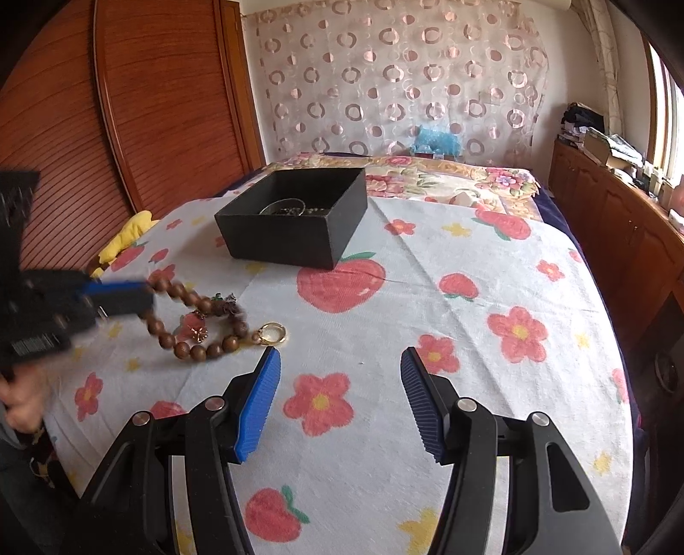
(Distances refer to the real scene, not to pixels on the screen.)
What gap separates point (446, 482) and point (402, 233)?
237 mm

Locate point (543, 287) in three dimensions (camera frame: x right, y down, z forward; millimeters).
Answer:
(192, 0, 195)

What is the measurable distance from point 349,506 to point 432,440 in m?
0.079

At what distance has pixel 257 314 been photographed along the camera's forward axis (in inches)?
8.41

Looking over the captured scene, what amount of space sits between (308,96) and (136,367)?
7.324ft

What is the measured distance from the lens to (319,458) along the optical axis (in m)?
0.126

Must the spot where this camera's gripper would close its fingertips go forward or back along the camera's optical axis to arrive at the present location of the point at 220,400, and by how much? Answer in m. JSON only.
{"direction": "back", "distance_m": 0.054}

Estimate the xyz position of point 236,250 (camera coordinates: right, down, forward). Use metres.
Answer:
(-0.113, -0.040, 0.268)

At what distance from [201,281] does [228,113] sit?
4.131 ft

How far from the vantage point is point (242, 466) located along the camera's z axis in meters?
0.123

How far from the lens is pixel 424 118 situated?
161.9 centimetres

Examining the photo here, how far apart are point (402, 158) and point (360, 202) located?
119.2cm

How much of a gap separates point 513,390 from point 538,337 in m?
0.055

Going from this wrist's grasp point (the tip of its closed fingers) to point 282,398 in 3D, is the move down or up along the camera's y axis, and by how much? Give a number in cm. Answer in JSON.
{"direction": "down", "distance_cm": 3.5}

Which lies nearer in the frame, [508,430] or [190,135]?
[508,430]

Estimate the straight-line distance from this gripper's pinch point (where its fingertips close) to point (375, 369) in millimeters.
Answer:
46

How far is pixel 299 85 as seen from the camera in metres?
1.651

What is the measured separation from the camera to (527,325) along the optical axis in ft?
0.560

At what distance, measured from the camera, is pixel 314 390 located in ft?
0.524

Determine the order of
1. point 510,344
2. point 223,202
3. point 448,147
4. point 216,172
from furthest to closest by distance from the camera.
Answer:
point 448,147 → point 216,172 → point 223,202 → point 510,344

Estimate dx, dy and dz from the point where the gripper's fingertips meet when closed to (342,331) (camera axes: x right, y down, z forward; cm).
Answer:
(0.0, -0.5, 6.3)

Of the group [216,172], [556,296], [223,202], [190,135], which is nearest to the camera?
[556,296]

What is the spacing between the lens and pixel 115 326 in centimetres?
22.1

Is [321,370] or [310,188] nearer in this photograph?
[321,370]

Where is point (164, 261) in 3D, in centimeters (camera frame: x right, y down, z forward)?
(-24.3, -3.7, 30.4)

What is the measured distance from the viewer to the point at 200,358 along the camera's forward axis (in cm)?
17.5

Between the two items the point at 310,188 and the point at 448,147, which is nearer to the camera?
the point at 310,188
